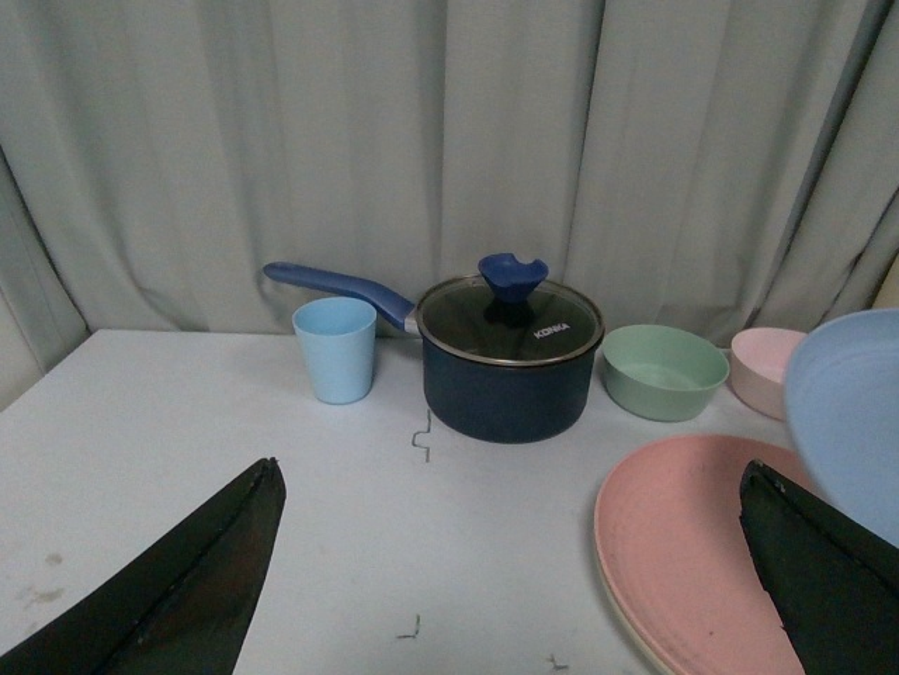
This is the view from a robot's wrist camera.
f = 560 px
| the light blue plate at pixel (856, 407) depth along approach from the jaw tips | 7.8 inches |
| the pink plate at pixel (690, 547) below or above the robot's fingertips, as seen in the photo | below |
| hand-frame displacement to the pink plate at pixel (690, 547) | 6.4 inches to the right, 10.0 inches down and 7.6 inches forward |
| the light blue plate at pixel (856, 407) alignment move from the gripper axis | 9.4 inches to the right and 5.2 inches down |
